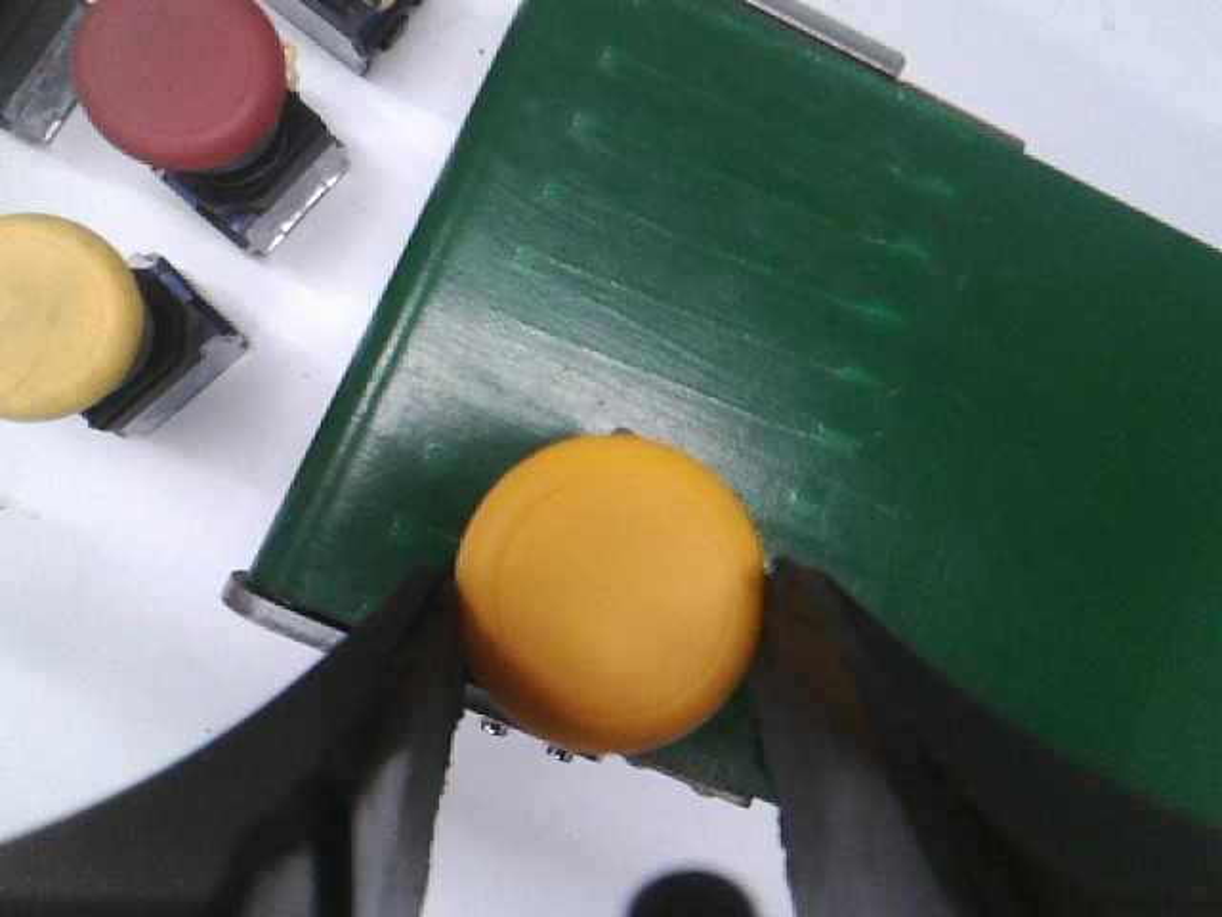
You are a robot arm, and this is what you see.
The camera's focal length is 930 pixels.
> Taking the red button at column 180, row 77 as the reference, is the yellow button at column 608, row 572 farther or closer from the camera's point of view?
Closer
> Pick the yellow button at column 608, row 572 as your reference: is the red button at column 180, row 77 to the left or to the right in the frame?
Left
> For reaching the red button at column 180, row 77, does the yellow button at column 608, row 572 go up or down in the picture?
Up
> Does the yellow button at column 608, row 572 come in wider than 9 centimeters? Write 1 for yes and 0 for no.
0
